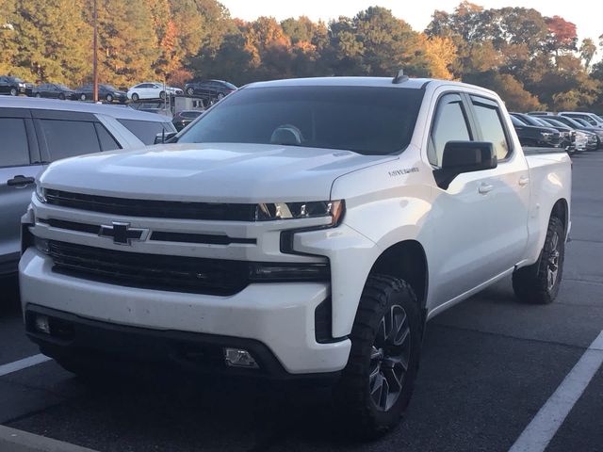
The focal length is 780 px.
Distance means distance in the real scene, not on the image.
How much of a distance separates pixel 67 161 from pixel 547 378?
3252mm

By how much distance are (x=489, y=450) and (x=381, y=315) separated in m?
0.89

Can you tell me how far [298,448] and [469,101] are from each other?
2976mm

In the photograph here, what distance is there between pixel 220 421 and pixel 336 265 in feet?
4.20

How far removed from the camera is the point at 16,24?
67.4 meters

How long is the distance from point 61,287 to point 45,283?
13cm

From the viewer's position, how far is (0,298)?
700 centimetres

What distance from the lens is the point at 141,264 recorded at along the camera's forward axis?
3.60 m

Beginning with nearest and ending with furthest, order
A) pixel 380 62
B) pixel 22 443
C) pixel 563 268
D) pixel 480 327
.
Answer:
1. pixel 22 443
2. pixel 480 327
3. pixel 563 268
4. pixel 380 62

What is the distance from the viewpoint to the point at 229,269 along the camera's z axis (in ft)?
11.4

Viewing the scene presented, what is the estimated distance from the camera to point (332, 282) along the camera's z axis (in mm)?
3455

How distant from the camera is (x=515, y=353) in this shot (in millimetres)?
5570

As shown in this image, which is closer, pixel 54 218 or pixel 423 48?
pixel 54 218

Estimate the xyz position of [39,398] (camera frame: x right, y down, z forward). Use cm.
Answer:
(-151, 99, 448)

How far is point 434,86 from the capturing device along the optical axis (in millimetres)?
5203

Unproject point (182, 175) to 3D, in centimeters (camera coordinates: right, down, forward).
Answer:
(-55, -23, 363)

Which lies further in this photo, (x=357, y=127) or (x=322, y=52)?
(x=322, y=52)

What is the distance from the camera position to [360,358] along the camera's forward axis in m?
3.67

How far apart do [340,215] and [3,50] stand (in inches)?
2754

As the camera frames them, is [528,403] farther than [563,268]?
No

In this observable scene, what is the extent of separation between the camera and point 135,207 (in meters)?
3.59

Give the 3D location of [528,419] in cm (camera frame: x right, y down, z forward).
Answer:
(125, 107, 430)

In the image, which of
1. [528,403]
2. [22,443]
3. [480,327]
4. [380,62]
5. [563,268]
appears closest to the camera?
[22,443]
